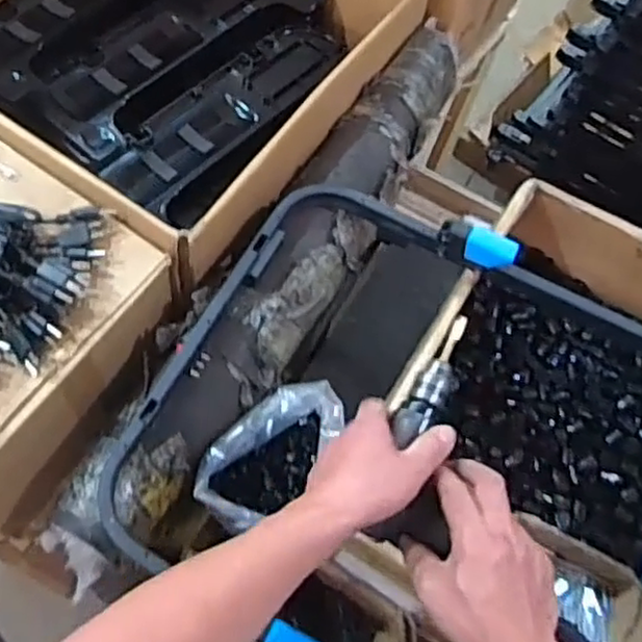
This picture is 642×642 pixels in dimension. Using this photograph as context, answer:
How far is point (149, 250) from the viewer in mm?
801

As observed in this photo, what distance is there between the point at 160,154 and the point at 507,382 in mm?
567

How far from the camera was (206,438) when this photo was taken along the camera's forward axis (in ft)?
2.645

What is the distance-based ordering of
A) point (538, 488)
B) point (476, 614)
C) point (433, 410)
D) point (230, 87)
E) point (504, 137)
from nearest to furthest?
1. point (476, 614)
2. point (433, 410)
3. point (538, 488)
4. point (230, 87)
5. point (504, 137)

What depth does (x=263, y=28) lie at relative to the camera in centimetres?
110.8

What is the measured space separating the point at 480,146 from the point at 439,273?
921mm

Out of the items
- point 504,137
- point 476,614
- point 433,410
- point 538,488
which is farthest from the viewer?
point 504,137

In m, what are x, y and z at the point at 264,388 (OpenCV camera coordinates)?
(-0.067, 0.077, 0.845)

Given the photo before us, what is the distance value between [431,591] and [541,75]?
1.844 m

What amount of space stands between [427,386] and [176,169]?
0.499 meters

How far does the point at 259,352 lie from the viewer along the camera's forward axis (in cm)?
83.8

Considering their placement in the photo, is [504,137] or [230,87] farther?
[504,137]

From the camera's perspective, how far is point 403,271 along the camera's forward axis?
46.22 inches

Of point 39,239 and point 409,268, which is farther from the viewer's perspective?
point 409,268

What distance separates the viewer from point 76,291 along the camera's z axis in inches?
29.35

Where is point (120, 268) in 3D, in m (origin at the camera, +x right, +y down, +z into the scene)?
(-0.223, -0.058, 0.785)

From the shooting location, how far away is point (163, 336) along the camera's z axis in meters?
0.817

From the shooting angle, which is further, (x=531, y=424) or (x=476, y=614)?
(x=531, y=424)

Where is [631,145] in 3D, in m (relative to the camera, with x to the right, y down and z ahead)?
(0.773, -0.448, 1.923)

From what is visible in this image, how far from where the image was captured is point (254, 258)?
2.755 feet

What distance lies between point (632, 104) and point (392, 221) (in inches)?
49.90

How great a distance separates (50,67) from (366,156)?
0.470m

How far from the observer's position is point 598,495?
0.952 metres
